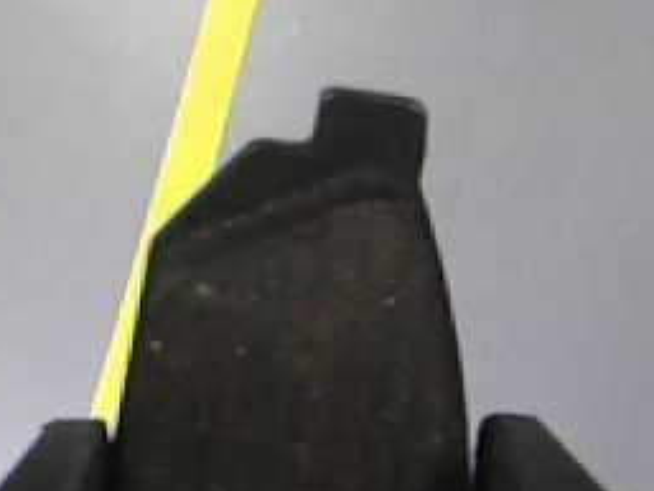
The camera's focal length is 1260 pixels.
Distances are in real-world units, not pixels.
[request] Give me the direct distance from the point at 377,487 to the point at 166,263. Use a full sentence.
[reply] A string stretched from the point at 377,487 to the point at 166,263 would measure 1.3 inches.
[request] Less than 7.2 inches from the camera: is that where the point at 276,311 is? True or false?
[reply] True.
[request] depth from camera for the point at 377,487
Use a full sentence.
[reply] The camera is separated from the point at 377,487 by 3.8 inches.
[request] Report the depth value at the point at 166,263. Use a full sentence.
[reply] The image puts the point at 166,263 at a depth of 4.7 inches.
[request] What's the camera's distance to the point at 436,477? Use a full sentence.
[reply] The depth at the point at 436,477 is 3.7 inches.
